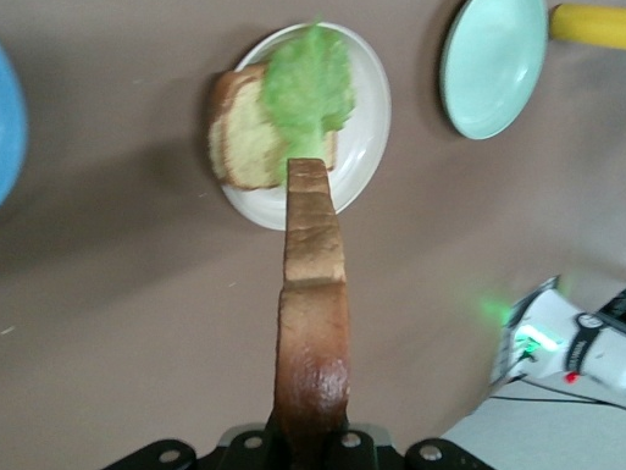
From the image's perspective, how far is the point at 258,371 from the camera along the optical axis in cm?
57.7

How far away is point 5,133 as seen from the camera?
1.043 ft

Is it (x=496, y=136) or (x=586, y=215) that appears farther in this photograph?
(x=586, y=215)

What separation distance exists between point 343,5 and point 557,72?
44.5 cm

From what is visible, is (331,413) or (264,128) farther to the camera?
(264,128)

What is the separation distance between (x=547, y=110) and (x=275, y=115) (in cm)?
54.8

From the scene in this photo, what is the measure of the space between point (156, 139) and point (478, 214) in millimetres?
524

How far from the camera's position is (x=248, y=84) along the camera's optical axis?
0.373 metres

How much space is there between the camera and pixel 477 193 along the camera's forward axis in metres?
0.712

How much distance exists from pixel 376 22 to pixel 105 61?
26.6cm

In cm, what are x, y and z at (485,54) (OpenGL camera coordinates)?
(21.9, 23.0, -58.2)

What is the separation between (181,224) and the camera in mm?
439

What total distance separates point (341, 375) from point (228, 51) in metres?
0.347

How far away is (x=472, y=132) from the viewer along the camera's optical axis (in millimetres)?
608

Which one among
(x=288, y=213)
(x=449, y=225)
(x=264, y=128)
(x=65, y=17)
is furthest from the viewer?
(x=449, y=225)

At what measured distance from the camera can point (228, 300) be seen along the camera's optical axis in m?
0.508

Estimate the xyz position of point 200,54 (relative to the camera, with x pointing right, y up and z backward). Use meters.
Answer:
(-0.091, 0.148, -0.388)

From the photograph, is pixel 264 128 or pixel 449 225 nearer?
pixel 264 128

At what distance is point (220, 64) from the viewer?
0.400 metres

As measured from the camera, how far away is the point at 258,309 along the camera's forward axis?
0.537 m

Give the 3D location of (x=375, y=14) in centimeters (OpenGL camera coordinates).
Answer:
(6.3, 22.4, -47.0)

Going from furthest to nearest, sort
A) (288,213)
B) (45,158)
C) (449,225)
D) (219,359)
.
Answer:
(449,225) → (219,359) → (45,158) → (288,213)

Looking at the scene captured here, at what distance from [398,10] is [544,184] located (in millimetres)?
506
